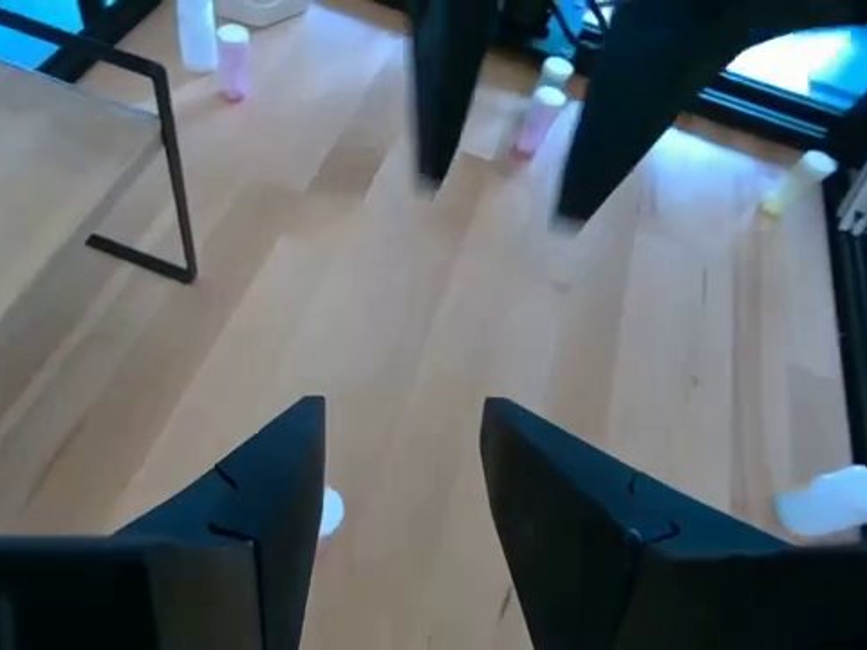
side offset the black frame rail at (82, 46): left by 6 inches
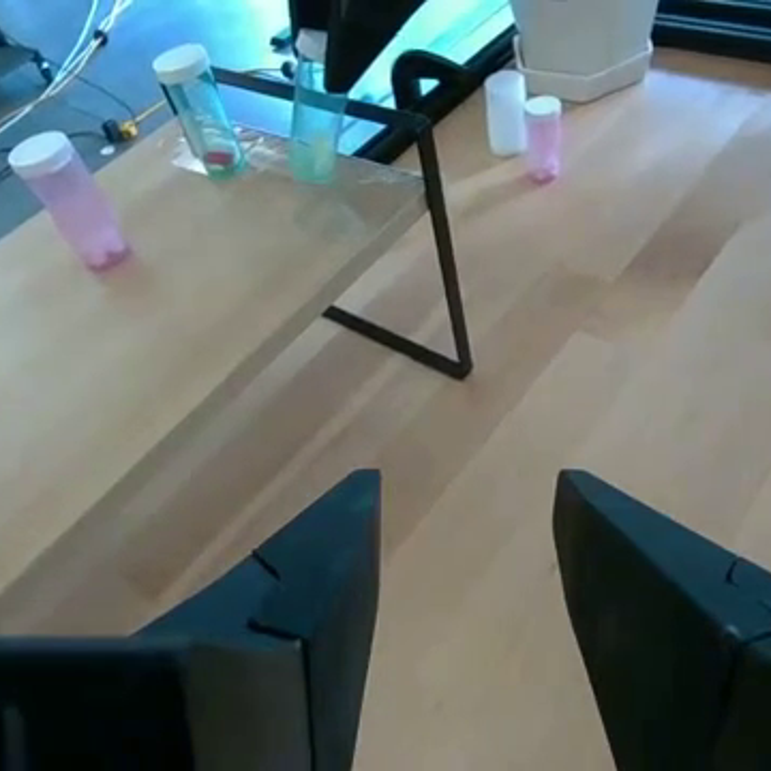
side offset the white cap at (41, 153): left by 7 inches
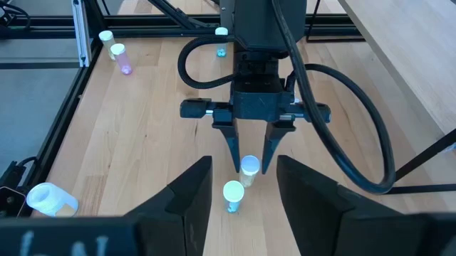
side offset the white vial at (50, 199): left by 9 inches
